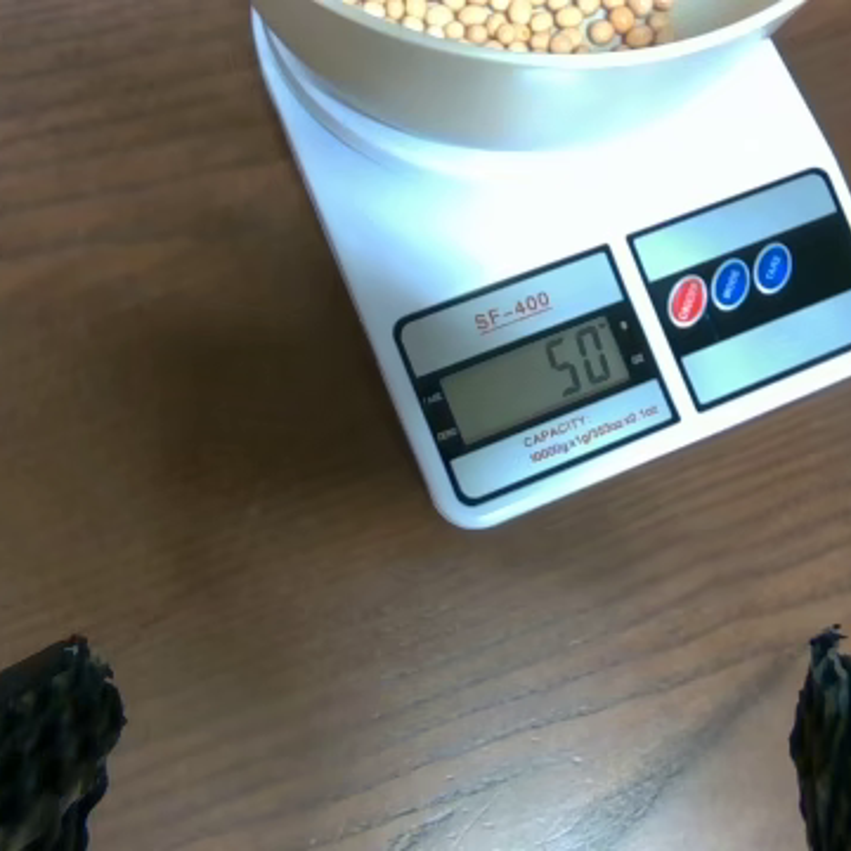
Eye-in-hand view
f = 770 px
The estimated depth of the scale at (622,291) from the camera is 22 cm.
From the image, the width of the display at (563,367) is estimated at 2 cm.
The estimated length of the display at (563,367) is 5 cm.
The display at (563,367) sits 22 cm from the camera.
